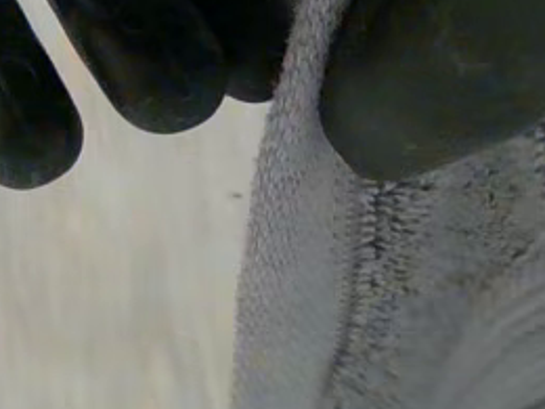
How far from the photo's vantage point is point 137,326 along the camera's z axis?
58.1 cm

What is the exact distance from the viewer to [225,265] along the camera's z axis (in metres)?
0.598

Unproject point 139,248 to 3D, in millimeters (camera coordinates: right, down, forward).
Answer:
(-92, 30, 574)

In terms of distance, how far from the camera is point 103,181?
0.559 m

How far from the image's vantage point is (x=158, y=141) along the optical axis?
0.568 metres

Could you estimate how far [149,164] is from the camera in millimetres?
568

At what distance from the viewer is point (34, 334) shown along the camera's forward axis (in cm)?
55.8

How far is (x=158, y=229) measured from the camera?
1.891 feet

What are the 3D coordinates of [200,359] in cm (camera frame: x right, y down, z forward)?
(-4.9, 10.6, 56.8)

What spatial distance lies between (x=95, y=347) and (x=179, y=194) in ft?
0.395

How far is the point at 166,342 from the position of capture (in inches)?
23.22

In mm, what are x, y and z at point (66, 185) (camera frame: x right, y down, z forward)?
(-138, -13, 551)

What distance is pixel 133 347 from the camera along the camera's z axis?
1.909ft
